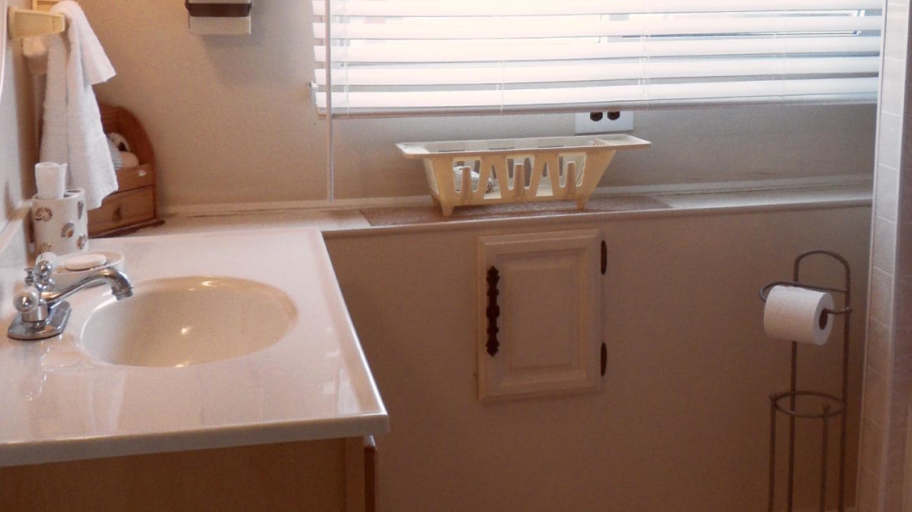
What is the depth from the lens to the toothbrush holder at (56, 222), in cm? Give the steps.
Edges: (67, 191), (67, 253)
Actual size across the view ≈ 11.5 cm
Size in the image = 253 - 191 = 62 px
Focal length ≈ 1260 px
Distance from the camera = focal length * actual size / size in the image = 1260 * 11.5 / 62 = 233.7 cm
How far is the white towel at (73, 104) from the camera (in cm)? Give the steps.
Edges: (74, 1), (77, 189)
Actual size across the view ≈ 35.2 cm
Size in the image = sqrt((77 - 74)^2 + (189 - 1)^2) = 188 px
Distance from the camera = focal length * actual size / size in the image = 1260 * 35.2 / 188 = 235.9 cm
